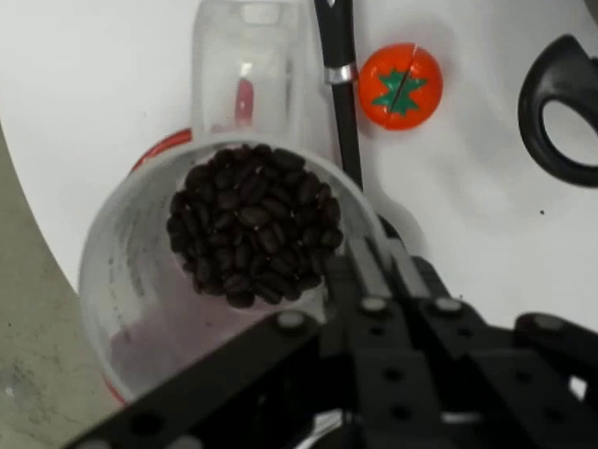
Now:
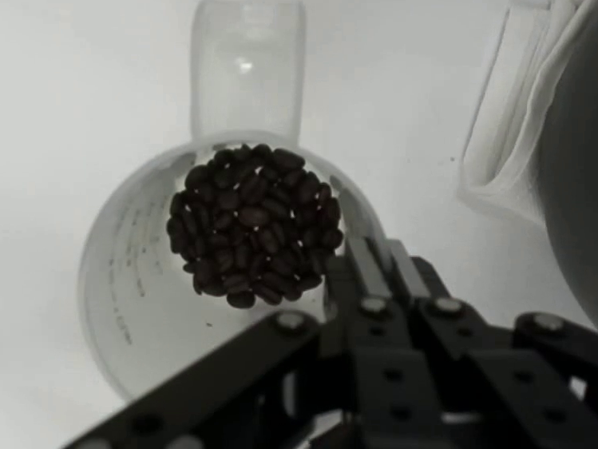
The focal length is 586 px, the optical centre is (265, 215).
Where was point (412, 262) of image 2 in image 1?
on the gripper
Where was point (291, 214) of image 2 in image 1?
moved
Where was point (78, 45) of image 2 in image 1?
out of view
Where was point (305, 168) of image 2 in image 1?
moved
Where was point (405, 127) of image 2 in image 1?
out of view
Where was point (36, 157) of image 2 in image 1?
out of view
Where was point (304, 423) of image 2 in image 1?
on the gripper
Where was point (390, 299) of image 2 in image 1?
on the gripper
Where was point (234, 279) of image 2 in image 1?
moved
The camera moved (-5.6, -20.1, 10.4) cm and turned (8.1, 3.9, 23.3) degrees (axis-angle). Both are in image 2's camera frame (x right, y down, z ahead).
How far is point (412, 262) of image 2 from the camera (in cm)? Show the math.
Same point in image 1: it moves with the camera, so can't triangulate
Depth: about 15.6 cm
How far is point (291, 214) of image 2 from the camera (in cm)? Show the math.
Same point in image 1: it moved, so can't triangulate
Depth: about 19.7 cm
